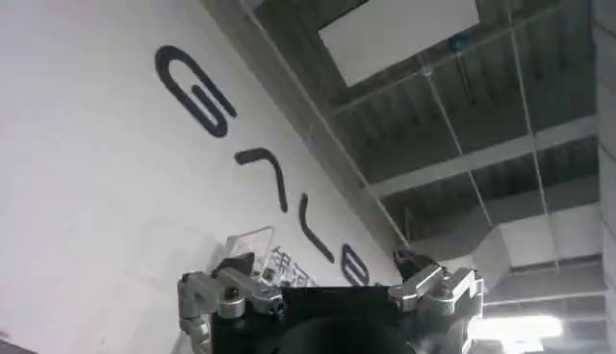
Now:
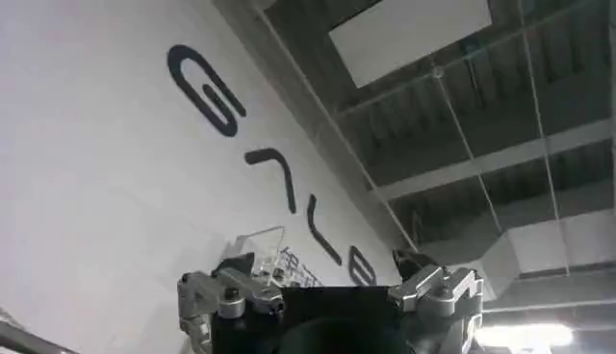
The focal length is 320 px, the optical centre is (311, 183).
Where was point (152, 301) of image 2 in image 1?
[143, 303]
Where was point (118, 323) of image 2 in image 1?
[110, 326]
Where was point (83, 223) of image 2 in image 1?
[72, 228]
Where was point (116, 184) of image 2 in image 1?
[106, 188]
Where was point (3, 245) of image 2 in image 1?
out of view
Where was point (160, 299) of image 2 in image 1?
[151, 301]
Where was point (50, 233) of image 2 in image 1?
[39, 239]
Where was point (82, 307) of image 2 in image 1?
[72, 311]
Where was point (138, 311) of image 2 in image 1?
[129, 313]
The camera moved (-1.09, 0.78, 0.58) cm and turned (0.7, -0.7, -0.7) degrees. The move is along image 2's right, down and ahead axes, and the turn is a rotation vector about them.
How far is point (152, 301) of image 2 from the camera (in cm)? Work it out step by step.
In image 1: (143, 303)
Lens distortion: small
Without the rotation = (143, 303) rotated by (-0.7, 0.7, 0.7) degrees = (146, 305)
Parallax in x = 146 - 152 = -6 px, too small to triangulate
Depth by eye ≈ 40.7 cm
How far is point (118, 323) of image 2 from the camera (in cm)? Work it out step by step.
In image 1: (110, 326)
Lens distortion: small
Without the rotation = (110, 326) rotated by (-0.7, 0.7, 0.7) degrees = (113, 327)
Parallax in x = 113 - 118 = -5 px, too small to triangulate
Depth by eye ≈ 37.1 cm
